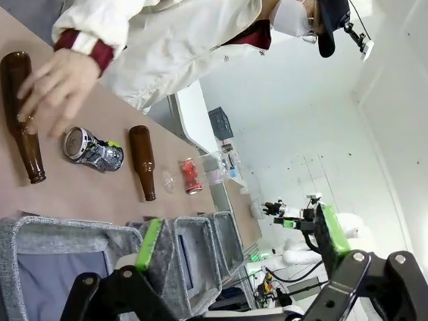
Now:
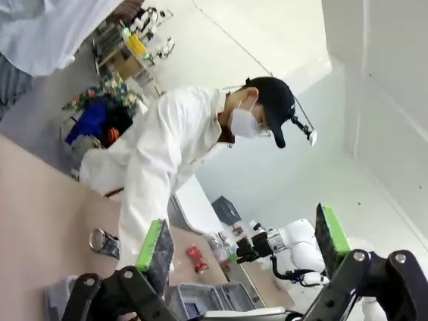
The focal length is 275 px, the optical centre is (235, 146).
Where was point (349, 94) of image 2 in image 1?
[378, 44]
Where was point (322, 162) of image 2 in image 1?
[325, 102]
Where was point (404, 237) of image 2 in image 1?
[382, 201]
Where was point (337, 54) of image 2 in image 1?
[381, 0]
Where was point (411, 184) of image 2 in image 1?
[409, 156]
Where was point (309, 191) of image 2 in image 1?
[305, 126]
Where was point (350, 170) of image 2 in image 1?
[351, 119]
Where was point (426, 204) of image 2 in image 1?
[416, 181]
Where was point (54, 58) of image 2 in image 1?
out of view
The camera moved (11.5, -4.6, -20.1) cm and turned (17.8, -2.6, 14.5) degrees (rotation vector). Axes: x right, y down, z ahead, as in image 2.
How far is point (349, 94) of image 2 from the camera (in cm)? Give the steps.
Same point in image 1: (378, 44)
Lens distortion: too large to triangulate
Depth by eye ≈ 281.9 cm
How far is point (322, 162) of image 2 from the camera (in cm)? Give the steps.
Same point in image 1: (325, 102)
Lens distortion: too large to triangulate
Depth by eye ≈ 391.7 cm
